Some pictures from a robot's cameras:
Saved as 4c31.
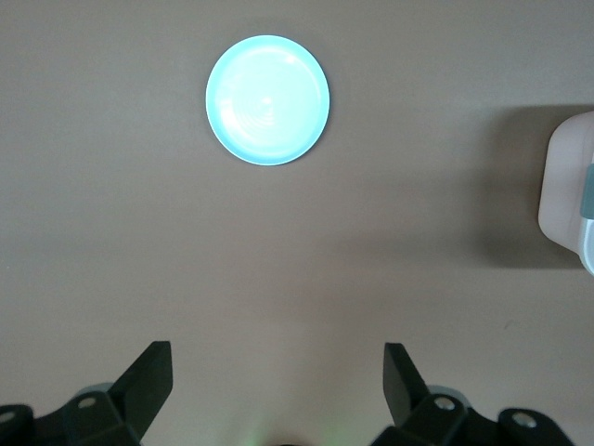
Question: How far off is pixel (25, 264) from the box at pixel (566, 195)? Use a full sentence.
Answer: As the crow flies, the box at pixel (566, 195) to pixel (25, 264) is 34.0 inches.

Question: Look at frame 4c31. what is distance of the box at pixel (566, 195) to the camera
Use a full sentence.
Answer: The image puts the box at pixel (566, 195) at a depth of 19.1 inches.

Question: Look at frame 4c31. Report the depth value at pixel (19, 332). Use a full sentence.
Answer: Pixel (19, 332) sits 25.8 inches from the camera.

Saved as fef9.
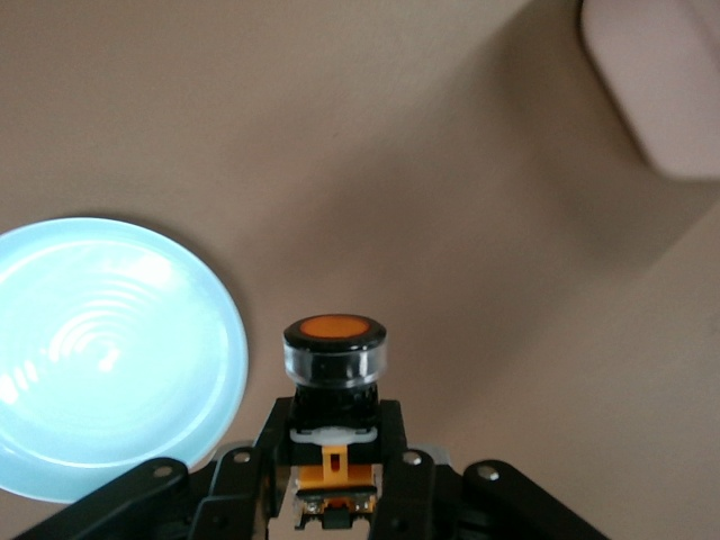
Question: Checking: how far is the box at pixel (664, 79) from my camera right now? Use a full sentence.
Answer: In this image, the depth of the box at pixel (664, 79) is roughly 12.1 inches.

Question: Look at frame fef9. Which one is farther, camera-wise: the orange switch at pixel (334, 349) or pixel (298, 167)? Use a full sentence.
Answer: Measured from the camera, the farther of the orange switch at pixel (334, 349) and pixel (298, 167) is pixel (298, 167).

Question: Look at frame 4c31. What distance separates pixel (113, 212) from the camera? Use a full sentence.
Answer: From the lens, pixel (113, 212) is about 23.6 inches away.

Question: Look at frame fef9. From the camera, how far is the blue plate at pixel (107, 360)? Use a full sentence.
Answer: Relative to the camera, the blue plate at pixel (107, 360) sits at a depth of 11.3 inches.

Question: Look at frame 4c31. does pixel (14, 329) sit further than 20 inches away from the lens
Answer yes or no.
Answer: yes

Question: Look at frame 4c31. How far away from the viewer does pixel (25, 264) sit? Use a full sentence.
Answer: The distance between the lens and pixel (25, 264) is 24.6 inches.

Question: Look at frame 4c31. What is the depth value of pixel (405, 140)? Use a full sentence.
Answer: Pixel (405, 140) is at a depth of 21.9 inches.

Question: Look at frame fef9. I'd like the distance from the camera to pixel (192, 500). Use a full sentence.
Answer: Measured from the camera, pixel (192, 500) is 4.3 inches away.

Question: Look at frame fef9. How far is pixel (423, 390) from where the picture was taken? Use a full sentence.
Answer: The distance from the camera to pixel (423, 390) is 14.1 inches.

